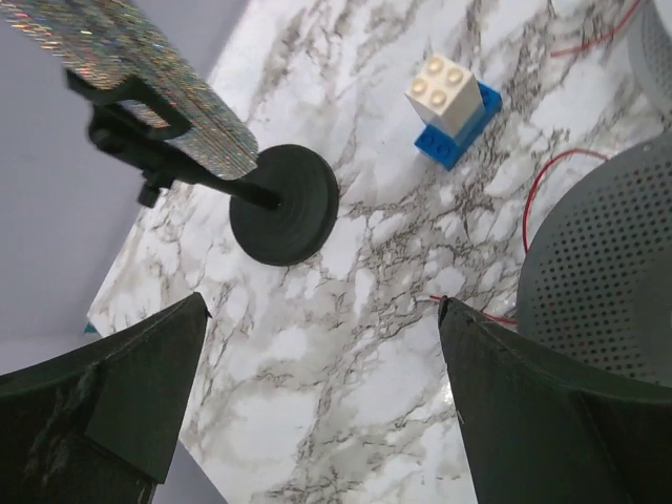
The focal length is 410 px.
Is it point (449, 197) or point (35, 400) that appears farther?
point (449, 197)

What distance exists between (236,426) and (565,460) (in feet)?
1.226

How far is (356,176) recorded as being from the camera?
1.192ft

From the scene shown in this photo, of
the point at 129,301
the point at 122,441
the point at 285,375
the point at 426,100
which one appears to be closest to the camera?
the point at 122,441

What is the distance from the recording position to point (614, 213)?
218mm

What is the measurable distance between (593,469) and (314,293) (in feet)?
1.029

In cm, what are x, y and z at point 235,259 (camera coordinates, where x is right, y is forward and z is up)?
(-10.4, 41.4, -0.3)

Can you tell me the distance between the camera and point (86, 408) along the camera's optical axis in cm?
8.1

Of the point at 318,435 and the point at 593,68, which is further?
the point at 318,435

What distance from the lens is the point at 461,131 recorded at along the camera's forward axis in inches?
11.49

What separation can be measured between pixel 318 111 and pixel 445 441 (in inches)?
11.99

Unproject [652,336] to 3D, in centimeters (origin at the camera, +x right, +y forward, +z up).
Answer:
(15.8, 20.5, -4.0)

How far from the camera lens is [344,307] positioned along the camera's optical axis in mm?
355

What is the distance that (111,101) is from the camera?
18.6cm

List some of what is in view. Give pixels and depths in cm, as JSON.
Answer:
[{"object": "white-on-blue brick", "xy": [454, 105], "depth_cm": 25.8}, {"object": "microphone stand", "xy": [284, 205], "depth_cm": 37.2}]

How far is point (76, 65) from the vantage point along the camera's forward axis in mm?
167

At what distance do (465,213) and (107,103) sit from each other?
0.246 meters

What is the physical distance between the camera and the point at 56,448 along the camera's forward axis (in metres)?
0.072
